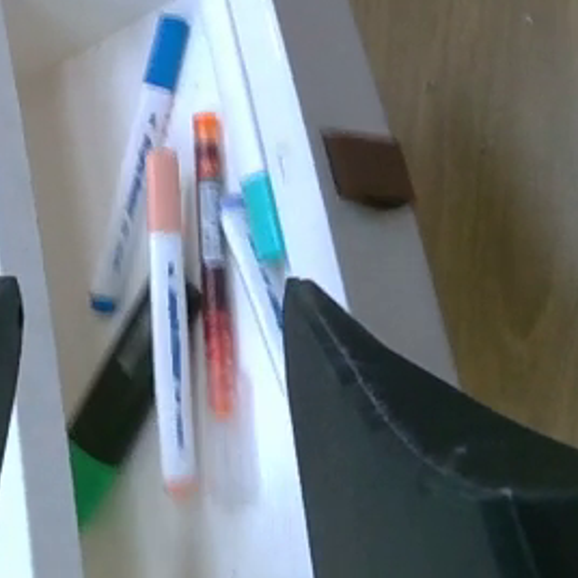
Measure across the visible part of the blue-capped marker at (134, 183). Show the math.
Real size ≈ 12.2 cm
Edge pixels: (102, 313), (177, 16)
Apparent size = √((177 - 102)² + (313 - 16)²) = 306 px
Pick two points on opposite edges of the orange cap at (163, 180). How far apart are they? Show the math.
Real size ≈ 3.3 cm
Edge pixels: (163, 149), (163, 231)
Apparent size = 231 - 149 = 82 px
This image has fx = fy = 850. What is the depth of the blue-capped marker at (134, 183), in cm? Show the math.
Distance = focal length × real size / apparent size = 850 × 12.2 / 306 = 33.9 cm
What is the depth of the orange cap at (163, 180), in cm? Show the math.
Distance = focal length × real size / apparent size = 850 × 3.3 / 82 = 34.2 cm
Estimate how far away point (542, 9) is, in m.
0.42
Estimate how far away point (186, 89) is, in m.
0.34
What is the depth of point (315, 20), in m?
0.28
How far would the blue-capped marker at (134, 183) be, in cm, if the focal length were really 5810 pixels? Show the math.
Distance = focal length × real size / apparent size = 5810 × 12.2 / 306 = 231.6 cm
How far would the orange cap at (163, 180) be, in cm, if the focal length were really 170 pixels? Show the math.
Distance = focal length × real size / apparent size = 170 × 3.3 / 82 = 6.8 cm
